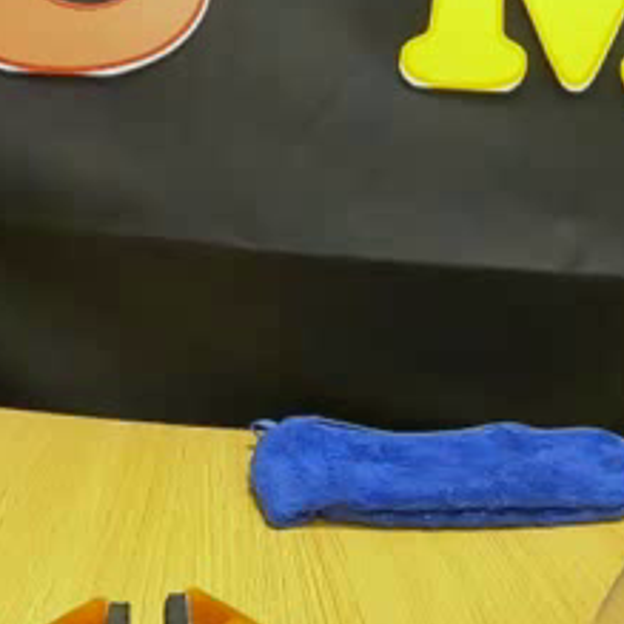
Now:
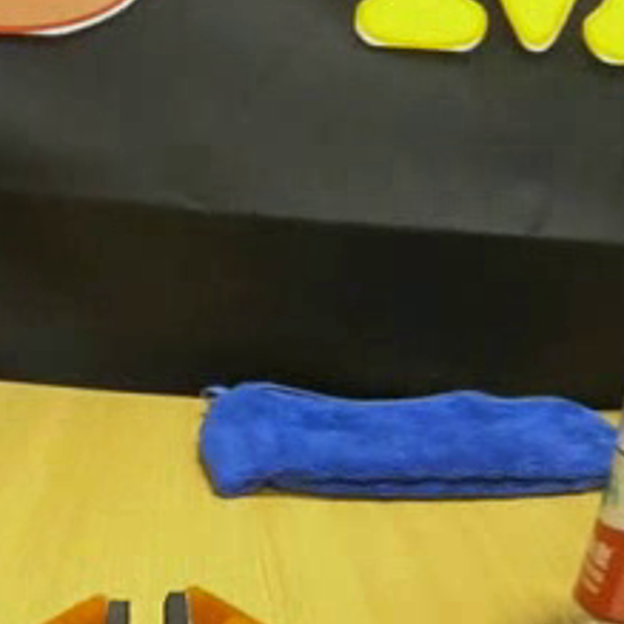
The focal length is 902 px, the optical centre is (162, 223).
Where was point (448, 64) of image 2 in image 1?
[490, 104]
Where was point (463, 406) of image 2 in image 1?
[503, 437]
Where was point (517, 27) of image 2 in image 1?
[556, 67]
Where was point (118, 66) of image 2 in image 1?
[167, 106]
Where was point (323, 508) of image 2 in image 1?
[372, 538]
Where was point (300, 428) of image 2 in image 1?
[348, 461]
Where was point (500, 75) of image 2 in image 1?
[540, 115]
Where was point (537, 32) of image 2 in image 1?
[576, 72]
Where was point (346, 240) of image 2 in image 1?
[390, 276]
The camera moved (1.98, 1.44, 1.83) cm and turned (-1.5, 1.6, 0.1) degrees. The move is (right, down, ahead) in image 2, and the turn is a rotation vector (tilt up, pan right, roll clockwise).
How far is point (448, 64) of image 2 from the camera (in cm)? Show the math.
In image 1: (490, 104)
Lens distortion: too large to triangulate
Depth by eye ≈ 70.7 cm
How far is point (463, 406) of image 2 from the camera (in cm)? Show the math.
In image 1: (503, 437)
Lens distortion: too large to triangulate
Depth by eye ≈ 66.8 cm
